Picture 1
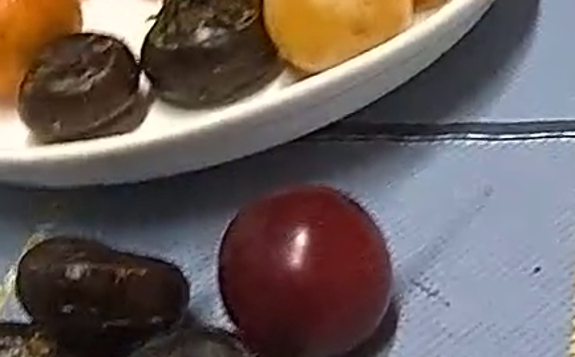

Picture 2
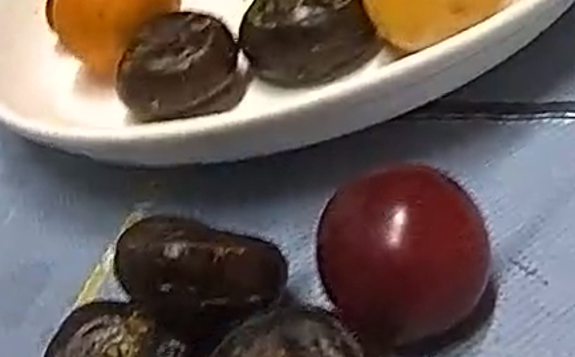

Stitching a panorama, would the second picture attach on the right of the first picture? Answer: no
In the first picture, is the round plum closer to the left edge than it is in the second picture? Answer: yes
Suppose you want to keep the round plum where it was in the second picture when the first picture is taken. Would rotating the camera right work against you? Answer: yes
